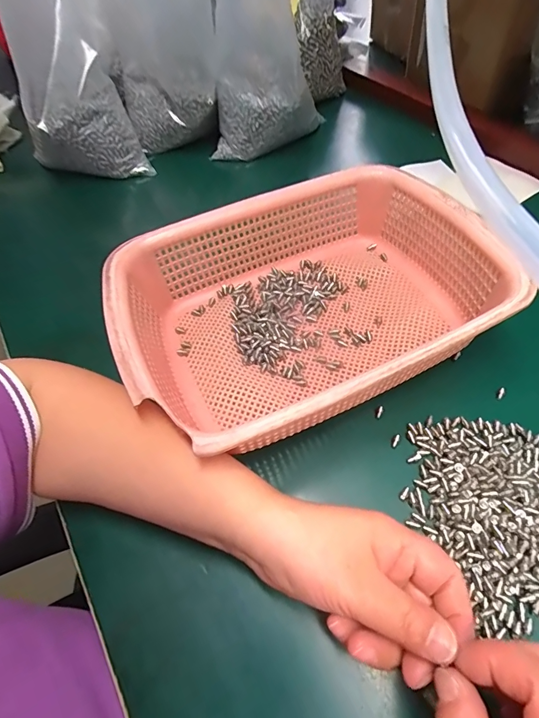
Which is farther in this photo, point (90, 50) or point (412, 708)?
point (90, 50)

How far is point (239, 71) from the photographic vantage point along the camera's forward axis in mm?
489

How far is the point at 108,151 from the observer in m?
0.520

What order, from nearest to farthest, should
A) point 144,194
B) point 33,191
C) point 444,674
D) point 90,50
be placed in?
point 444,674, point 90,50, point 144,194, point 33,191

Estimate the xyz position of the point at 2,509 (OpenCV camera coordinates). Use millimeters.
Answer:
(-152, 87, 230)

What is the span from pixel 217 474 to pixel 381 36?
2.747ft

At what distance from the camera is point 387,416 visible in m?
0.297

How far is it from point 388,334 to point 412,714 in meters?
0.262

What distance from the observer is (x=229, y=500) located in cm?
21.6

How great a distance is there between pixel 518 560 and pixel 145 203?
0.630 meters

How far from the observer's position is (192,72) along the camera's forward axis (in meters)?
0.512

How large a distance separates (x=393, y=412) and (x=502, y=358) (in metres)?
0.107

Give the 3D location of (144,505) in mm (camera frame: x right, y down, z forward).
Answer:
(-76, 92, 241)

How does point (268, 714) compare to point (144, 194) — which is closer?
point (268, 714)

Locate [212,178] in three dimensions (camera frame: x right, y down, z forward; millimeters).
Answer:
(-81, -266, 582)

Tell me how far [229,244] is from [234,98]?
0.251 m

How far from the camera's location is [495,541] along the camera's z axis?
23.0cm

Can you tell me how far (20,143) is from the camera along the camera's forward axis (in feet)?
2.186

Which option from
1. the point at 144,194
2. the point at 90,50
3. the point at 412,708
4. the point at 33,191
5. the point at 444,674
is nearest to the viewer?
the point at 444,674

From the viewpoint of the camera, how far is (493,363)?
308mm

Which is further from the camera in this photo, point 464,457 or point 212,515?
point 464,457

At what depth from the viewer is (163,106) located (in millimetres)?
530

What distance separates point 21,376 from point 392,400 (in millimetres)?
267
